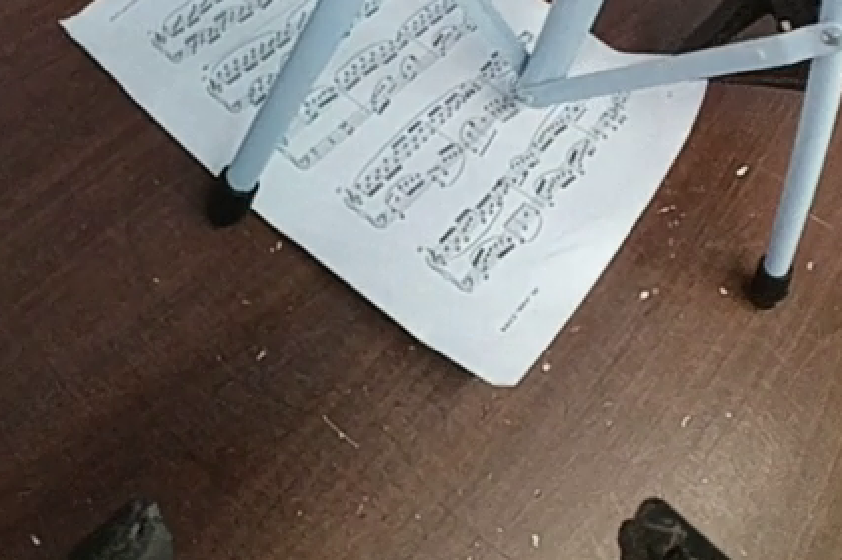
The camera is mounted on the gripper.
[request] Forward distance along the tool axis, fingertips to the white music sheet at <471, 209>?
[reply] 210mm forward.
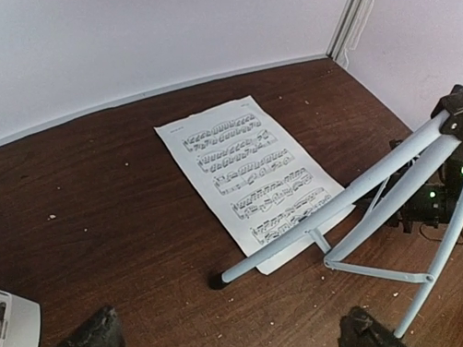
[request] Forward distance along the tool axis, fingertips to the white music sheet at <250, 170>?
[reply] 381mm forward.
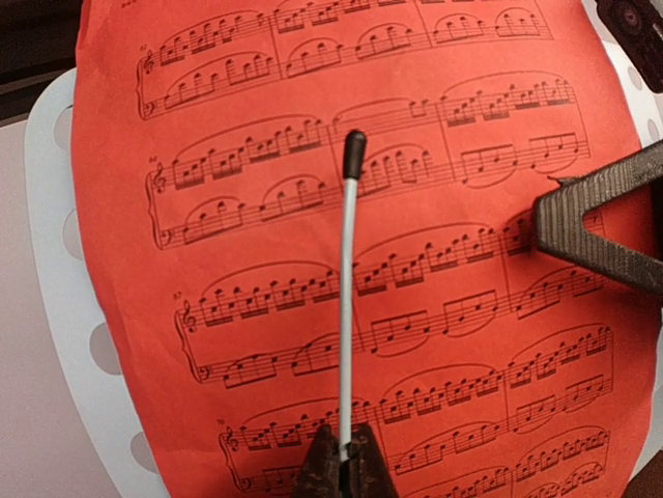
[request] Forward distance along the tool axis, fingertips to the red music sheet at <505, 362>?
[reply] 32mm forward.
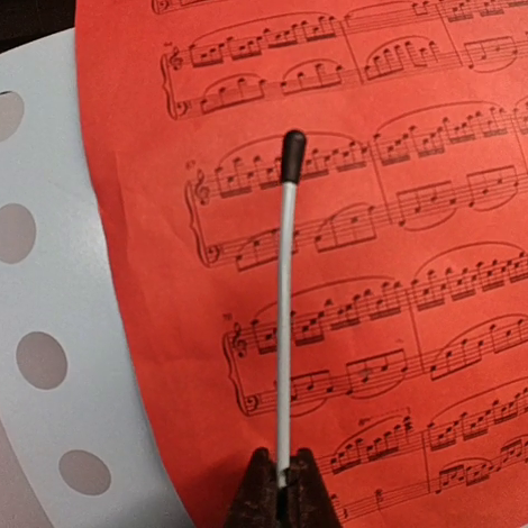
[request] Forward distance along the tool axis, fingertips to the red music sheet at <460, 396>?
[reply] 24mm forward.
